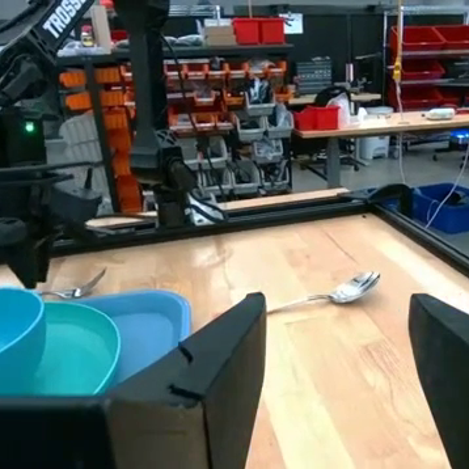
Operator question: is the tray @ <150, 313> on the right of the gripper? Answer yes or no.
No
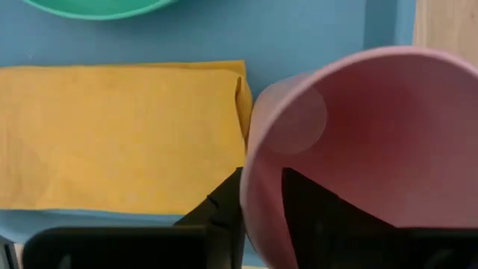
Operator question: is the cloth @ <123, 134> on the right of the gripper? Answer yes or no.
No
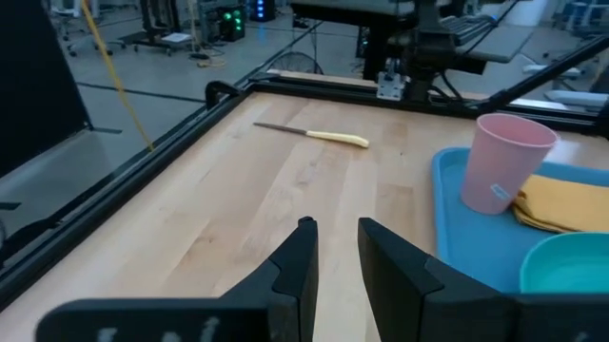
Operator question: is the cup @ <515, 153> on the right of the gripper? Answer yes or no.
Yes
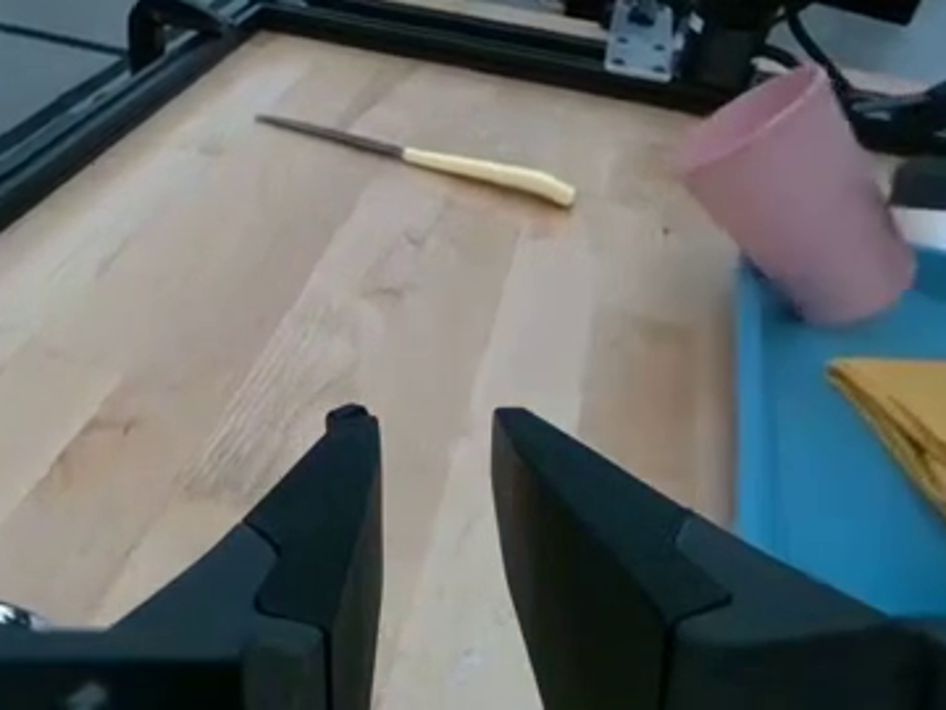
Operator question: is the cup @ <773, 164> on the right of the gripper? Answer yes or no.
Yes
